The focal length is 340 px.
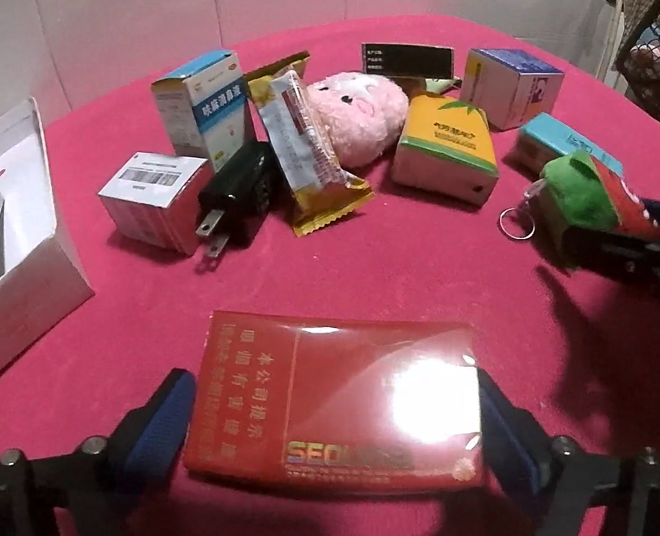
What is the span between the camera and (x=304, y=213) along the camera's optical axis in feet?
0.50

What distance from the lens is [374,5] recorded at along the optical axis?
16.14 inches

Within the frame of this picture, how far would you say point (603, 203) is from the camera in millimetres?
119

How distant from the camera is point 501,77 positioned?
0.629 feet

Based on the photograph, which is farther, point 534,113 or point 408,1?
point 408,1

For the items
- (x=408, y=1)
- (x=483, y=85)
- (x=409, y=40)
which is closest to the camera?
(x=483, y=85)

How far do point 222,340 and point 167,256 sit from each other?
68mm

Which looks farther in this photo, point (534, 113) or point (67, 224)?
point (534, 113)

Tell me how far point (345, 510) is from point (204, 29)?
439 millimetres

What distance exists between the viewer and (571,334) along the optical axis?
120 millimetres

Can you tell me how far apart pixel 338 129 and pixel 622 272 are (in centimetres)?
14.1

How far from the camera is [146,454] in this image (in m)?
0.07

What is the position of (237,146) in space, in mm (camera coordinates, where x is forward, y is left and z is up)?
(155, 45, 59)

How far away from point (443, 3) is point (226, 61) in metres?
0.59

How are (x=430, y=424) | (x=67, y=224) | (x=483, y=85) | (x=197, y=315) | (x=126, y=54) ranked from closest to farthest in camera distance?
1. (x=430, y=424)
2. (x=197, y=315)
3. (x=67, y=224)
4. (x=483, y=85)
5. (x=126, y=54)

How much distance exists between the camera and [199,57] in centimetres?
12.8

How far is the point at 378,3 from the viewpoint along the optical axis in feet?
1.35

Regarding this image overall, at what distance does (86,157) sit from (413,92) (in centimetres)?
23.7

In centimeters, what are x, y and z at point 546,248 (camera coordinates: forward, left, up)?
(14.9, -10.9, 1.0)

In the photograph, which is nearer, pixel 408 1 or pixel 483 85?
pixel 483 85

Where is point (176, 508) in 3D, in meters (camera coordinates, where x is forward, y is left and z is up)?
(0.082, 0.049, -0.077)

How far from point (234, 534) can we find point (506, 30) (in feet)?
3.30

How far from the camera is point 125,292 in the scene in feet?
0.43
